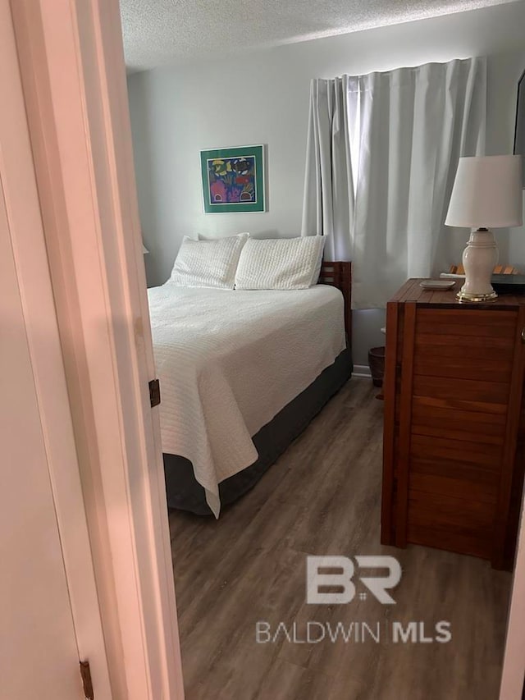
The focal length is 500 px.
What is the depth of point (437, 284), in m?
2.02
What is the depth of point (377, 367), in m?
3.61
